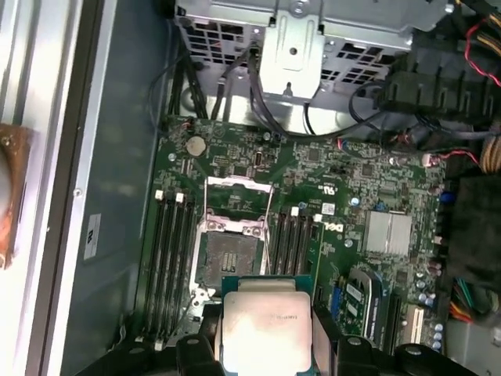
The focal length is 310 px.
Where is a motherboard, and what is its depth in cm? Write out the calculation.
Pixel: (247, 201)
Opposite edges: (146, 227), (433, 243)
Apparent size = √((433 − 146)² + (243 − 227)²) = 287 px
True size ≈ 30.1 cm
Distance from the camera = focal length × true size ÷ apparent size = 310 × 30.1 ÷ 287 = 32.5 cm
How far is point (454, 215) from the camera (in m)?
0.301
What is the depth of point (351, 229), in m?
0.325
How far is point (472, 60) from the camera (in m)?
0.248
